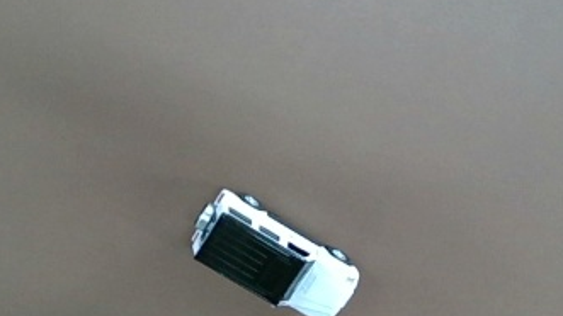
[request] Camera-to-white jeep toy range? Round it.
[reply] 0.46 m
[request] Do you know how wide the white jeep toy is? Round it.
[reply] 0.05 m
